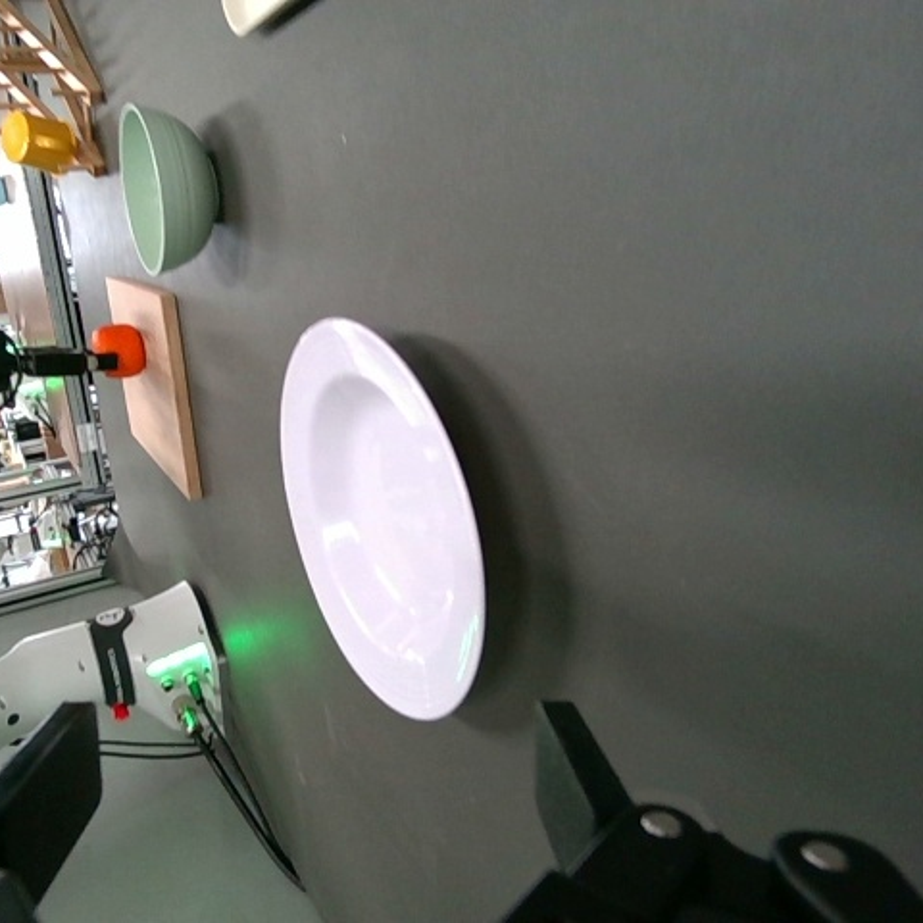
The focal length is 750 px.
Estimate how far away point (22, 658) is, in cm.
90.5
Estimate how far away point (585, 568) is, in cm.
30.3
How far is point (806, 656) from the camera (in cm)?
22.2
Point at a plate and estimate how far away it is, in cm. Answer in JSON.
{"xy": [377, 498], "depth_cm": 44.3}
